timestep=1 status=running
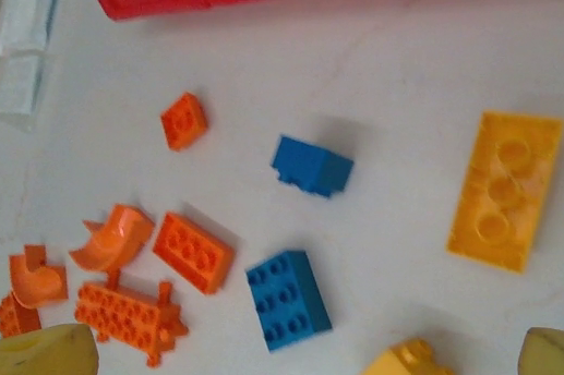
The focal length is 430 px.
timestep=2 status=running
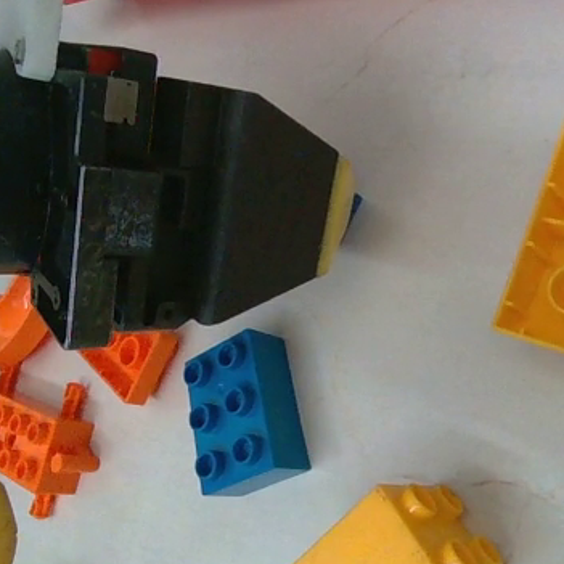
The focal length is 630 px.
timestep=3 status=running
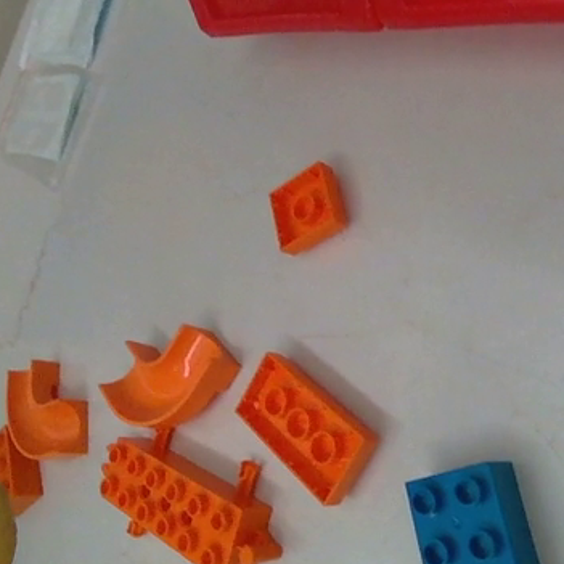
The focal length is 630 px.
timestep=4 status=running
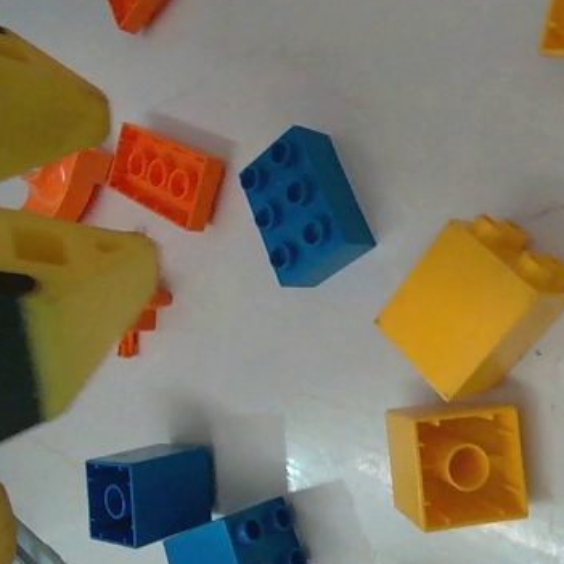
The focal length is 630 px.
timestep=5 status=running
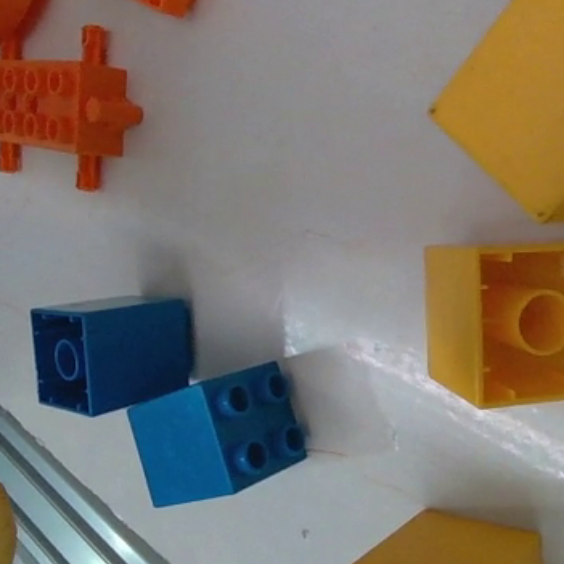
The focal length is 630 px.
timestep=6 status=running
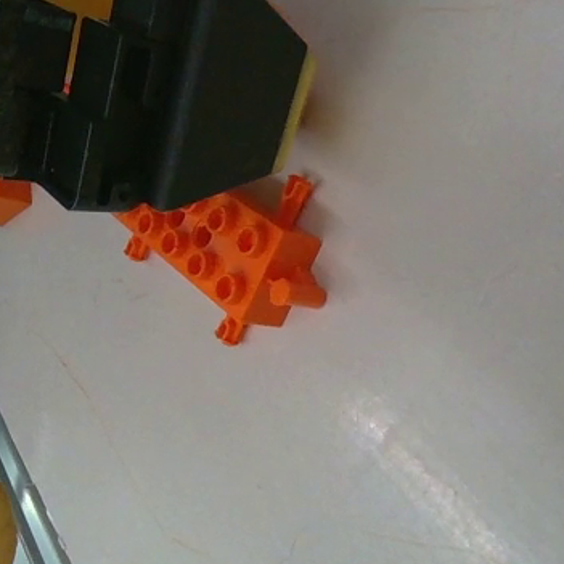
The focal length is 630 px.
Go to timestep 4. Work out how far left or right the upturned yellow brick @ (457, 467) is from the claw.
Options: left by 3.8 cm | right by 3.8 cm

right by 3.8 cm

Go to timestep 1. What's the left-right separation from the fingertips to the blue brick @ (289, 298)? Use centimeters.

left by 1.0 cm

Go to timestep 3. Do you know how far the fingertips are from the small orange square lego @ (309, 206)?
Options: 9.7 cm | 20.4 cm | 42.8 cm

20.4 cm

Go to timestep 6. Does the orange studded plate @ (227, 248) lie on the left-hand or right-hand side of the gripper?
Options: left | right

left

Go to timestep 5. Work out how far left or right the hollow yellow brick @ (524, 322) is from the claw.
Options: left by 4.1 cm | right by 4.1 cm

right by 4.1 cm

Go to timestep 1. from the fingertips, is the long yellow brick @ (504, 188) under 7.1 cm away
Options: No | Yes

No

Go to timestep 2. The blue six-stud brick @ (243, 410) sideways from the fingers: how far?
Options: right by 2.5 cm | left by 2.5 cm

left by 2.5 cm

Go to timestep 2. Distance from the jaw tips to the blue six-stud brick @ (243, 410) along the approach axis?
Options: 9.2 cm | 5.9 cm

9.2 cm

